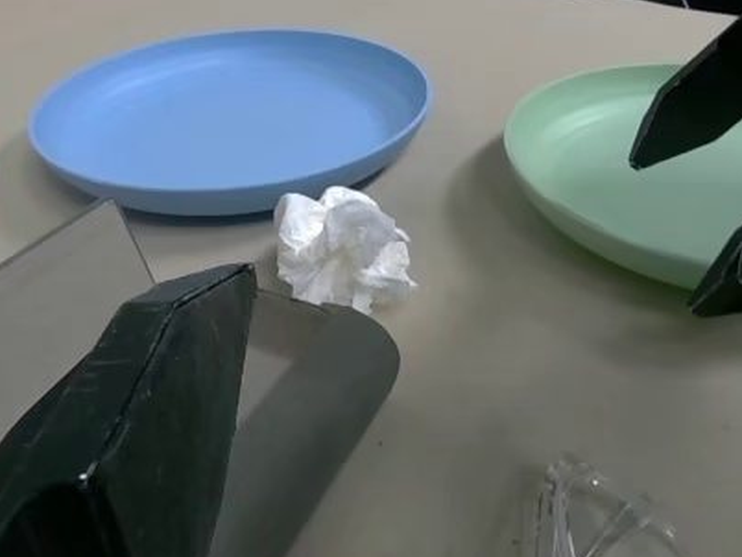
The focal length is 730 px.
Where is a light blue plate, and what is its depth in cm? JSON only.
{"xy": [202, 100], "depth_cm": 38.3}
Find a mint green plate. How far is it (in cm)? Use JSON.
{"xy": [560, 124], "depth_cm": 34.1}
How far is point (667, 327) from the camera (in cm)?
23.9
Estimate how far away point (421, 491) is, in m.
0.186
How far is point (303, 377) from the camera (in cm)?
18.4
